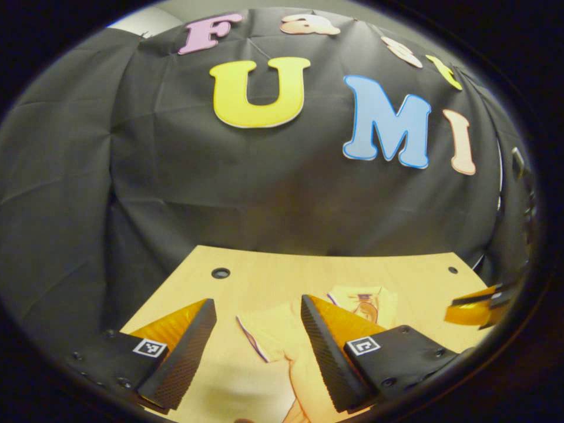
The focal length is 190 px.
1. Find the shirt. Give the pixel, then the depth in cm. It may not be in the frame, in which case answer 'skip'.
(275, 335), 29.2 cm
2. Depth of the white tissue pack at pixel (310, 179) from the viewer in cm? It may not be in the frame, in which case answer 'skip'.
skip
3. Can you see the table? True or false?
True
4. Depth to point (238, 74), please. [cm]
Approx. 45.9 cm
